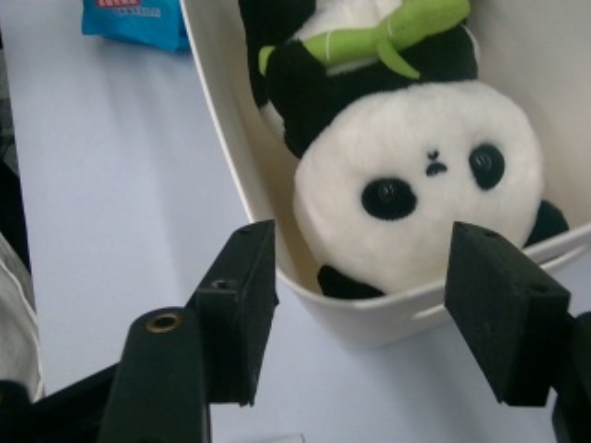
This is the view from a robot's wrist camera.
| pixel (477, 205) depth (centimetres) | 17 |
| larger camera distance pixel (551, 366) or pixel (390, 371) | pixel (390, 371) |
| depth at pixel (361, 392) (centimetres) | 25 |
